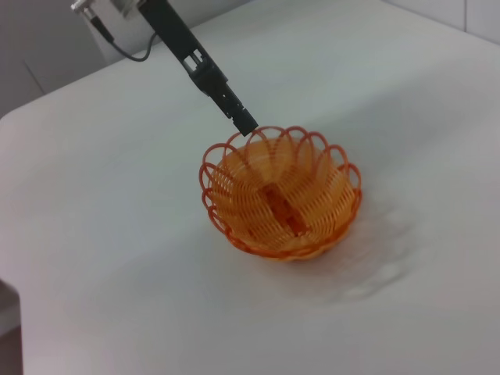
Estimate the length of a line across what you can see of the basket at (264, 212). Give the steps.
Actual span ≈ 16.6 cm
Edges: (202, 198), (361, 189)
Span in the image = √((361 - 202)² + (198 - 189)²) = 159 px
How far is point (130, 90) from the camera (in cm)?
77.1
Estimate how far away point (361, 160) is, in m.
0.49
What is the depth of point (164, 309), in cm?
41.7
